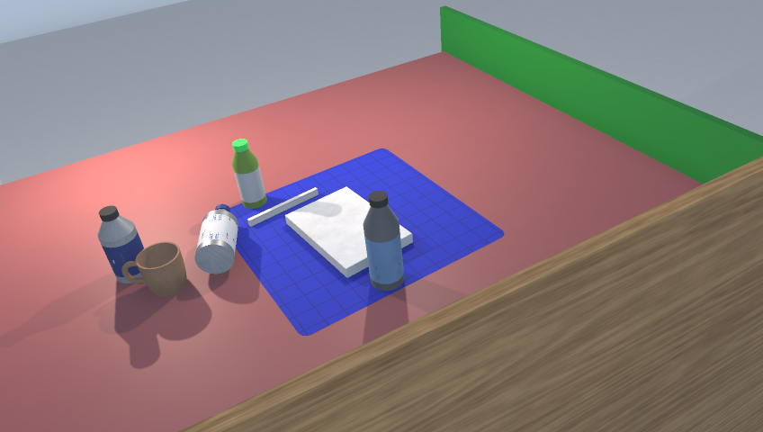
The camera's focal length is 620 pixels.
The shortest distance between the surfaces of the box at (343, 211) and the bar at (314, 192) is 4.3cm.
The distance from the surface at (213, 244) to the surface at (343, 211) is 25.9cm.
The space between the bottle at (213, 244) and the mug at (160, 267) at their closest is 1.9cm.
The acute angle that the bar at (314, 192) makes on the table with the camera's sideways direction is 37 deg.
